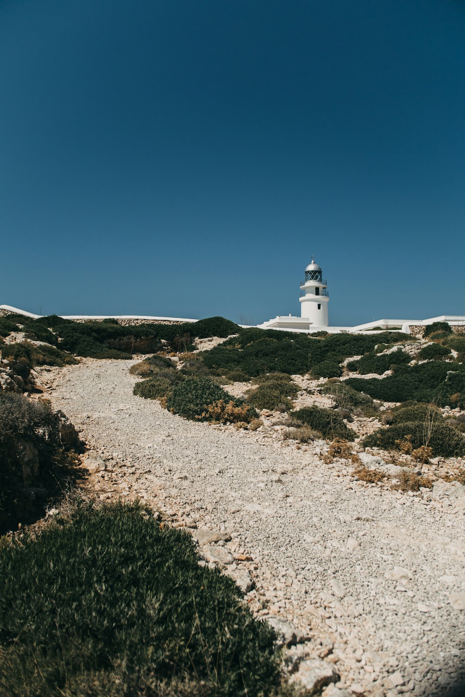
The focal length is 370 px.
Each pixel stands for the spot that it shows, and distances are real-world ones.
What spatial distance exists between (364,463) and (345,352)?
1649cm

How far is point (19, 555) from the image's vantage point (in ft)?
11.6

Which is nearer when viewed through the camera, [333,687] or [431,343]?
[333,687]

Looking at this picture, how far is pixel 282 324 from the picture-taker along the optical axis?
39000 mm

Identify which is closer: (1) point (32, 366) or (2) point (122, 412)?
(2) point (122, 412)

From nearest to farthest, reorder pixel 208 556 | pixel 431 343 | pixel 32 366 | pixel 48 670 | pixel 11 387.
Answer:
pixel 48 670, pixel 208 556, pixel 11 387, pixel 32 366, pixel 431 343

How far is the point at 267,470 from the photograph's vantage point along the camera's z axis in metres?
7.38

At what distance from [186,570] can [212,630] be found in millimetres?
743

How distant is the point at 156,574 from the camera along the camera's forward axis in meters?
3.43

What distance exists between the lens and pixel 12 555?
11.5 feet

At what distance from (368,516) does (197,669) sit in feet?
12.4

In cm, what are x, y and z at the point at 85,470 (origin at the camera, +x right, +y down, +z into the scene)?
(-255, 210, 646)

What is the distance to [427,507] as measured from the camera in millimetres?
6121

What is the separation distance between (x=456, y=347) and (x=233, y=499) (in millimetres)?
19512

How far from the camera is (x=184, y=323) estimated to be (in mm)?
33094

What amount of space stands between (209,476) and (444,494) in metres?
4.16

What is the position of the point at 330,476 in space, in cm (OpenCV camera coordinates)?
(190, 251, 728)

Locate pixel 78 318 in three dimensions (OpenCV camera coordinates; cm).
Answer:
(-1399, -272, 3394)

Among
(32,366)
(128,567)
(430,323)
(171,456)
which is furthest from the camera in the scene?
(430,323)

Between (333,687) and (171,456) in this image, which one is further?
(171,456)

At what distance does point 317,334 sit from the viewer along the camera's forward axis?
3497 centimetres

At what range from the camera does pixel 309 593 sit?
396 cm

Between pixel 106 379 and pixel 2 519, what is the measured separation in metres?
11.4
